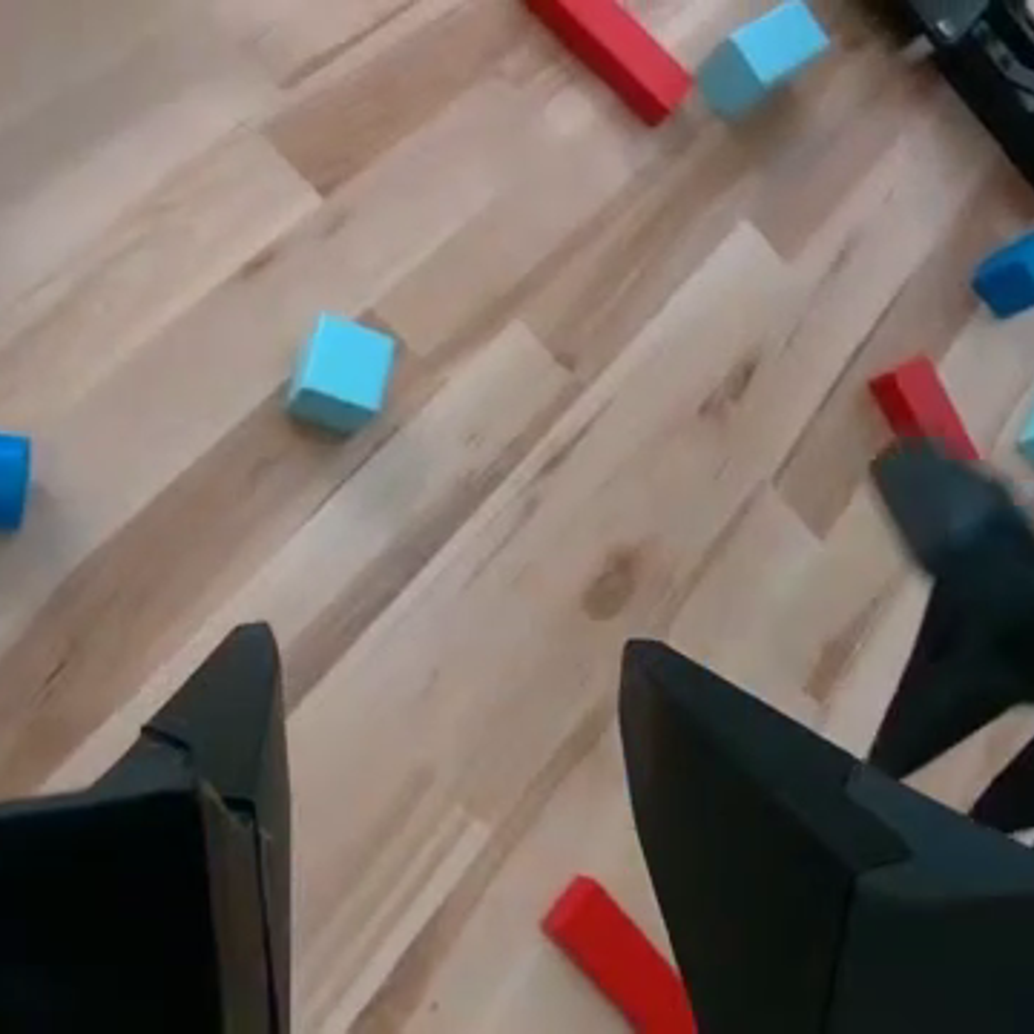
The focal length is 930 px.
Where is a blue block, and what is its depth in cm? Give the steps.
Location: (346, 357)
Edges: (325, 425), (359, 324)
Size in the image = sqrt((359 - 325)**2 + (425 - 324)**2) = 107 px
True size ~ 3.8 cm
Distance from the camera = focal length * true size / size in the image = 930 * 3.8 / 107 = 33.0 cm
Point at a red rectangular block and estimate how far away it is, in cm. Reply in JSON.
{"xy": [909, 389], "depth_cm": 45.7}
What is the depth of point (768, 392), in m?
0.441
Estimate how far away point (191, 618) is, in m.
0.323
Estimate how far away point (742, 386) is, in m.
0.437
